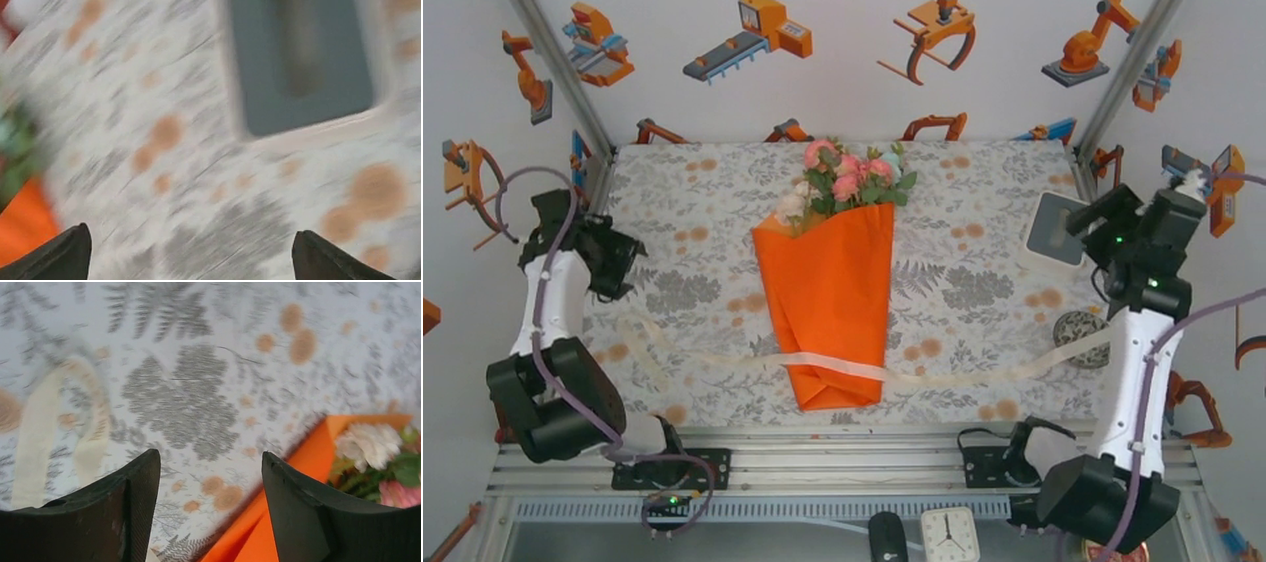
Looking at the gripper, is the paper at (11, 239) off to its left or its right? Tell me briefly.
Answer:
In the photo, the paper at (11, 239) is found to the left of the gripper.
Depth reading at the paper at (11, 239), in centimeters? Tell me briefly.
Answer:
The estimated depth of the paper at (11, 239) from the camera is 52.3 cm.
